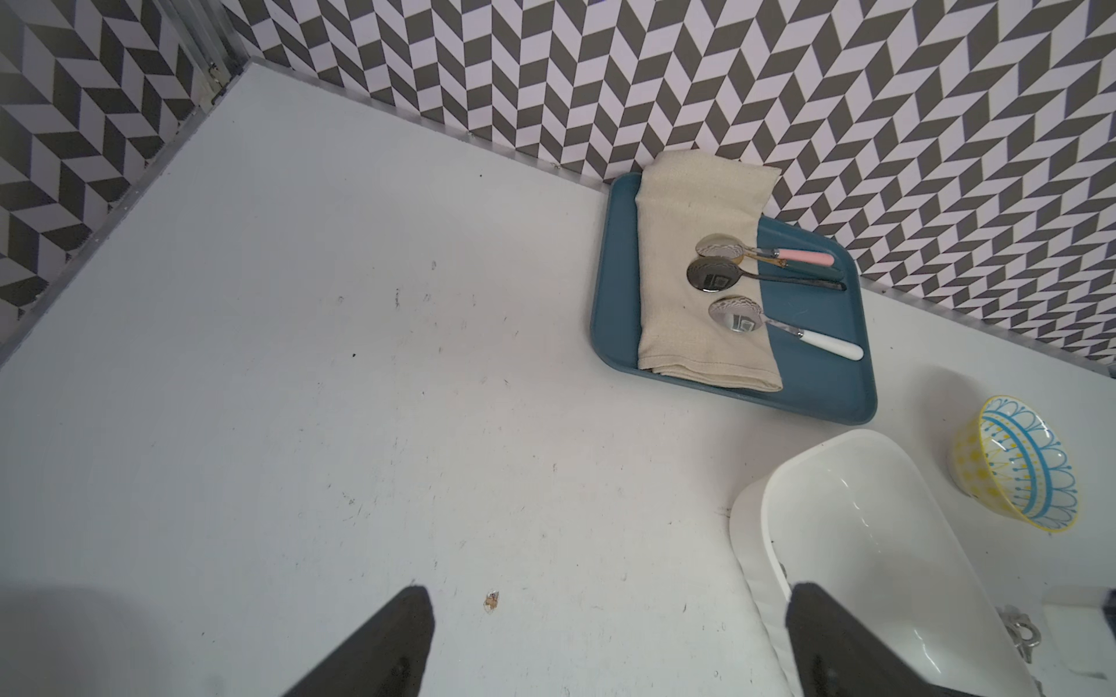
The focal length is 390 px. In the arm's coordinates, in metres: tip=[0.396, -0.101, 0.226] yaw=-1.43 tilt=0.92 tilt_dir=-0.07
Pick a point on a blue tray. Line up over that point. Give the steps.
Blue tray: at (827, 383)
Where the gripper would land: (497, 559)
Error right in the picture ≈ 0.332 m
Error up in the picture ≈ 0.155 m
Picture right, in the arm's axes = (cos(yaw), sin(yaw)) = (cos(-1.43), sin(-1.43)) = (0.140, -0.990)
Picture up, in the arm's axes = (-sin(yaw), cos(yaw)) = (0.990, 0.140)
Move = error right × picture right + error up × picture up = 0.332 × (0.140, -0.990) + 0.155 × (0.990, 0.140) = (0.200, -0.307) m
Goal = tip + move = (0.396, -0.101) + (0.200, -0.307) = (0.596, -0.408) m
Distance to move = √(0.200² + (-0.307)²) = 0.366 m
Lined up before the move (within 0.02 m)? 0.366 ≥ 0.02, so no
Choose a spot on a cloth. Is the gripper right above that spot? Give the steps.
Cloth: at (703, 194)
Where the gripper would land: (497, 559)
Error right in the picture ≈ 0.191 m
Error up in the picture ≈ 0.334 m
Picture right, in the arm's axes = (cos(yaw), sin(yaw)) = (cos(-1.43), sin(-1.43)) = (0.140, -0.990)
Picture up, in the arm's axes = (-sin(yaw), cos(yaw)) = (0.990, 0.140)
Move = error right × picture right + error up × picture up = 0.191 × (0.140, -0.990) + 0.334 × (0.990, 0.140) = (0.357, -0.142) m
Goal = tip + move = (0.396, -0.101) + (0.357, -0.142) = (0.753, -0.243) m
Distance to move = √(0.357² + (-0.142)²) = 0.384 m
Lined up (within 0.02 m)? 0.384 ≥ 0.02, so no
